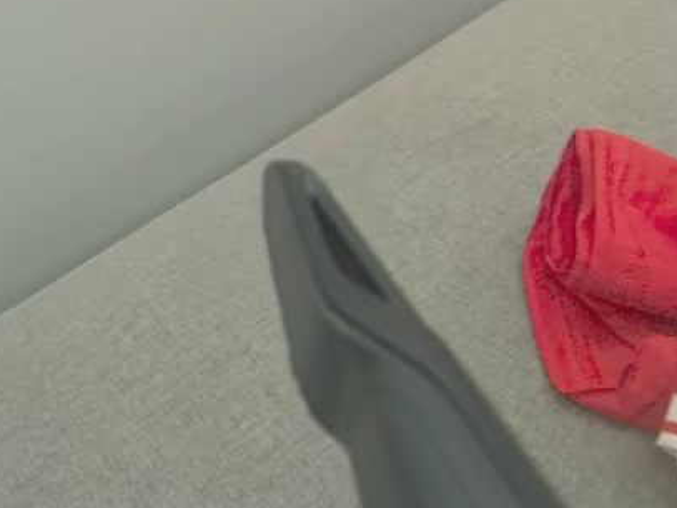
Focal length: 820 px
closest to lens, pixel (484,353) or pixel (413,347) = pixel (413,347)
which farther pixel (353,335) vs pixel (123,308) = pixel (123,308)
real distance pixel (479,222) to pixel (348,423) = 12.2 in
pixel (353,335)–pixel (413,347) distance = 0.2 in
pixel (479,222) camera distance = 15.3 in
pixel (197,242)/pixel (348,423) farther from lens = pixel (197,242)
